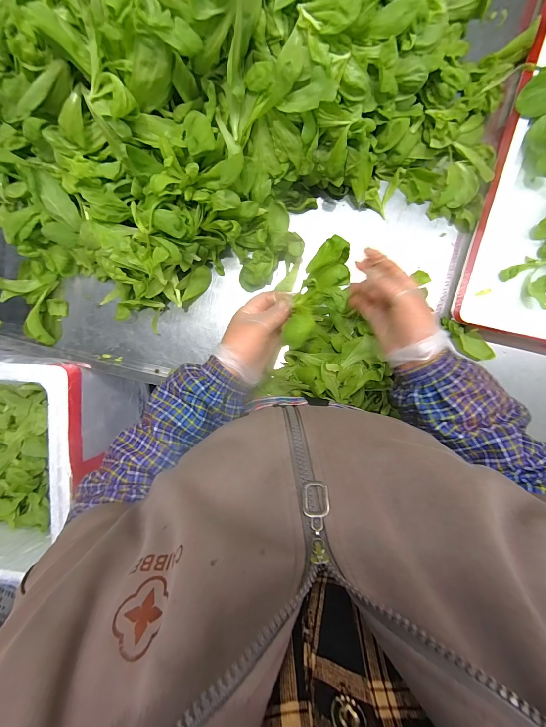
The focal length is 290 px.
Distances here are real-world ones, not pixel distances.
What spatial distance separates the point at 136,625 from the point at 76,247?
0.50 m

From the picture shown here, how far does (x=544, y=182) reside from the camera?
415 mm

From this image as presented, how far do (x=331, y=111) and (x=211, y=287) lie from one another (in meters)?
0.28

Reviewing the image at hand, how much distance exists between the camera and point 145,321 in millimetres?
497

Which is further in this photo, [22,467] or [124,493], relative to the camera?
[22,467]

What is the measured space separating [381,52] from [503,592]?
0.49 metres

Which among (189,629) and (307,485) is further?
(307,485)

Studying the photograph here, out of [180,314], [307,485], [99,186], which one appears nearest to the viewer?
[307,485]

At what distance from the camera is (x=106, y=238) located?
15.81 inches

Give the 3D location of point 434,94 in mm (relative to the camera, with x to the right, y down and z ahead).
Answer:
(220, -366, 389)

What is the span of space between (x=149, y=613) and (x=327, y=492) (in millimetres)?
125

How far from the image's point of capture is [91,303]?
510mm

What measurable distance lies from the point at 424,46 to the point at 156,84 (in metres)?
0.31

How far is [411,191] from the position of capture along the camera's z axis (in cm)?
44.2

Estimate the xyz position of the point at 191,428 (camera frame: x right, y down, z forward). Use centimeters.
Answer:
(-9.2, 7.4, 32.6)

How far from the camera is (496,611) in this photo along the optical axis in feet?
0.45

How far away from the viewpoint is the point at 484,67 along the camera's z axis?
400 millimetres

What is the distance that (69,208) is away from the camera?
16.08 inches

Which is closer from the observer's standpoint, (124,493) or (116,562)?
(116,562)

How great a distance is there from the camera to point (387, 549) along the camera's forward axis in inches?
6.58

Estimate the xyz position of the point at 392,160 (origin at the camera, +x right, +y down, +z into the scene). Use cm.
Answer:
(17.4, -29.5, 41.7)

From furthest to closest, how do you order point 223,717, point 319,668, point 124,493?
point 124,493 > point 319,668 > point 223,717

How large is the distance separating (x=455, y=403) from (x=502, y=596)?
0.615 feet
